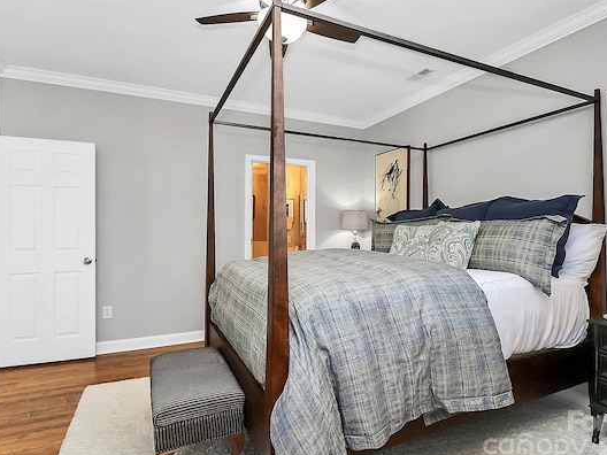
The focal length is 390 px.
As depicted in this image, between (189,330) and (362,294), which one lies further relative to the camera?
(189,330)

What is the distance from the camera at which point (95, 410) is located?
2.60 m

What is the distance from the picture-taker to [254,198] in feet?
25.1

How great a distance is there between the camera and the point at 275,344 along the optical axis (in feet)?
4.75

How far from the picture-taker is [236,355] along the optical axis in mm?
2074

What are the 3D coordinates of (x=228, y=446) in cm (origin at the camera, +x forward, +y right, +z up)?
(209, -40, -117)

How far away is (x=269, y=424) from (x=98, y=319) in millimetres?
3147

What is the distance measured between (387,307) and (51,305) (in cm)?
335

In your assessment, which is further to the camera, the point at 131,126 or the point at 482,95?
the point at 131,126

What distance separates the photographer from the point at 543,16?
105 inches

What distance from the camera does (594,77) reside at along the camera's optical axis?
257 cm

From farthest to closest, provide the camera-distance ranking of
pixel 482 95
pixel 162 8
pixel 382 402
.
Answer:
pixel 482 95
pixel 162 8
pixel 382 402

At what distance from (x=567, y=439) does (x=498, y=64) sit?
279 cm

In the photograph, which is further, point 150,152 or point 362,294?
point 150,152

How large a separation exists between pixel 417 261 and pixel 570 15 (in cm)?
209

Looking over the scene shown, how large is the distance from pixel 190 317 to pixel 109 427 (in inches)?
77.5

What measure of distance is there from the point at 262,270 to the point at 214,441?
97 centimetres

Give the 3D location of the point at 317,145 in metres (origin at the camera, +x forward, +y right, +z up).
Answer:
(5.03, 0.19, 1.05)

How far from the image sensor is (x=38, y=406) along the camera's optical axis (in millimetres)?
2712

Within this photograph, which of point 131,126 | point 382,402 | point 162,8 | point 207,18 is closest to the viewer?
point 382,402

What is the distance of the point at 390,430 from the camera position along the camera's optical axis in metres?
1.56

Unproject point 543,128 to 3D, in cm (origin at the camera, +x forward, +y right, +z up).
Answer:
(288, 179, 74)

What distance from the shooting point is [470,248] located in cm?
241
